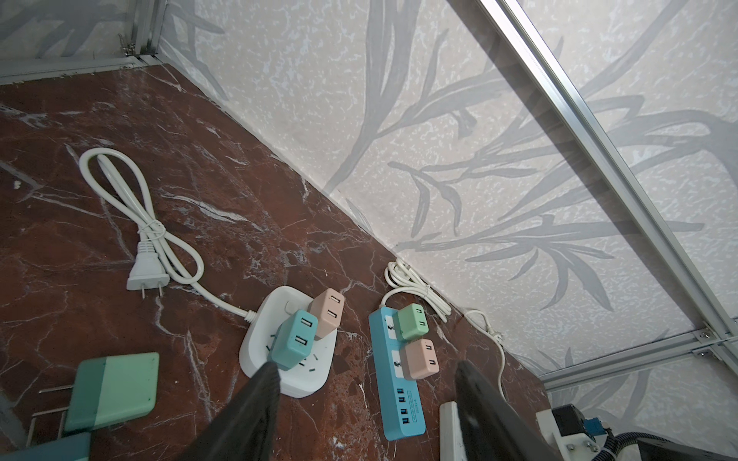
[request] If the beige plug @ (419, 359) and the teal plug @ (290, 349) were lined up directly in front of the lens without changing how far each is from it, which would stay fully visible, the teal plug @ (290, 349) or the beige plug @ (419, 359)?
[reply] The teal plug.
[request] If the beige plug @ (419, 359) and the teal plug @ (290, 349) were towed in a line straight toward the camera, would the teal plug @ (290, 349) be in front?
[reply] Yes.
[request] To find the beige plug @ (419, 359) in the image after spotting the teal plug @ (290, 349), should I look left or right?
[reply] Right.
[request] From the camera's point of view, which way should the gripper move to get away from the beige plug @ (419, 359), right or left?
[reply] Left.
